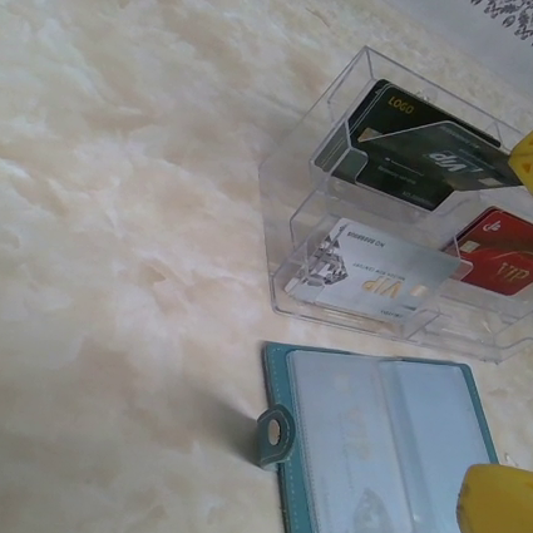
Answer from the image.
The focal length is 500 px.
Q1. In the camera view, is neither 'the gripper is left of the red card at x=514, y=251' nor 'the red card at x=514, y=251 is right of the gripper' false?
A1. Yes.

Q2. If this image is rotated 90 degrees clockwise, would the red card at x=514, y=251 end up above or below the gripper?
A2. Below.

